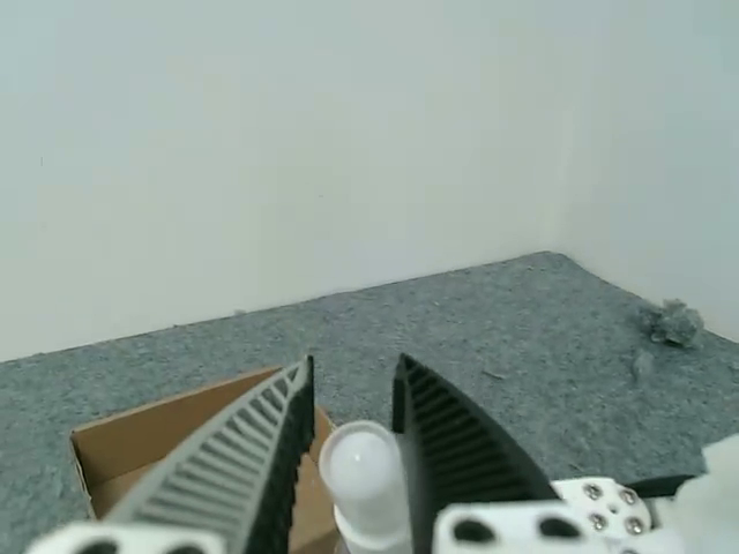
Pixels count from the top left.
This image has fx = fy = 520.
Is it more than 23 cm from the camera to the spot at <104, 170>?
yes

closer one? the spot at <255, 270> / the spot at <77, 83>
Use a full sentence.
In this photo, of the spot at <255, 270> and the spot at <77, 83>, the one closer to the camera is the spot at <77, 83>.

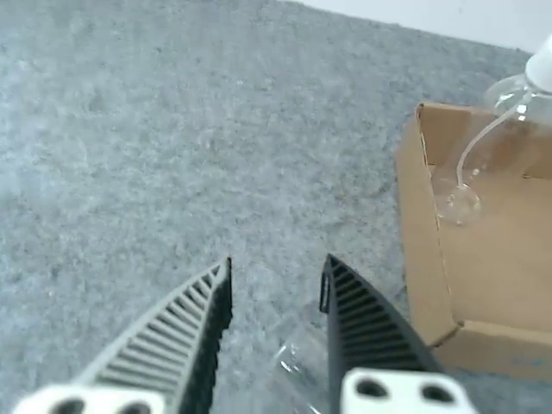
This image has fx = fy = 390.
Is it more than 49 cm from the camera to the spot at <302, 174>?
no

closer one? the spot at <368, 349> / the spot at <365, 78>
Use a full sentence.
In this photo, of the spot at <368, 349> and the spot at <365, 78>, the one closer to the camera is the spot at <368, 349>.

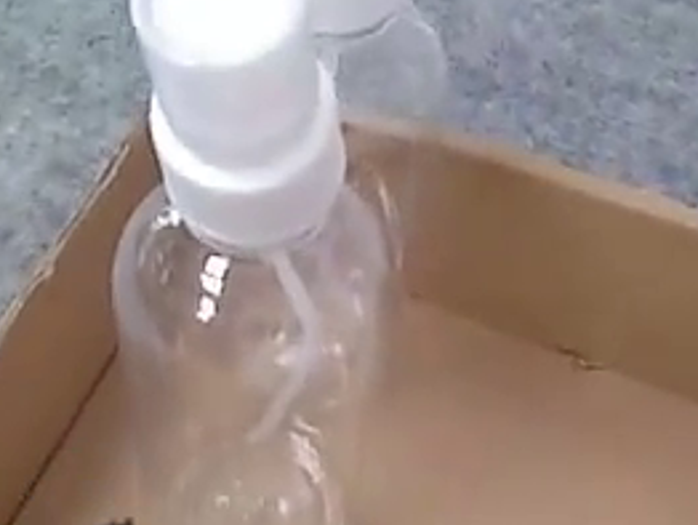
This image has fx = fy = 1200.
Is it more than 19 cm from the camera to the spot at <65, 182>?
yes

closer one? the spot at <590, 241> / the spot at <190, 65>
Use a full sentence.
In this photo, of the spot at <590, 241> and the spot at <190, 65>, the one closer to the camera is the spot at <190, 65>.

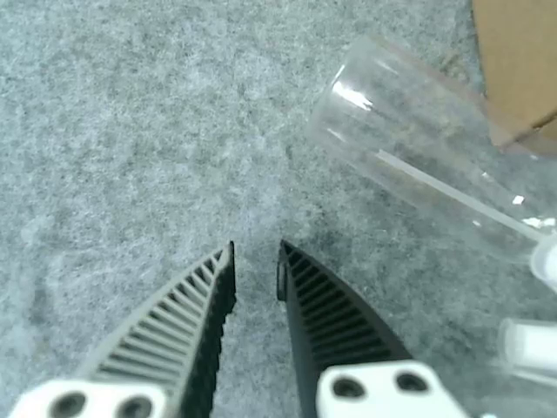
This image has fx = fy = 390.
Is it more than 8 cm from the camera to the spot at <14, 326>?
yes

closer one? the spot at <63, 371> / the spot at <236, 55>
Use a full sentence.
In this photo, of the spot at <63, 371> and the spot at <236, 55>, the one closer to the camera is the spot at <63, 371>.

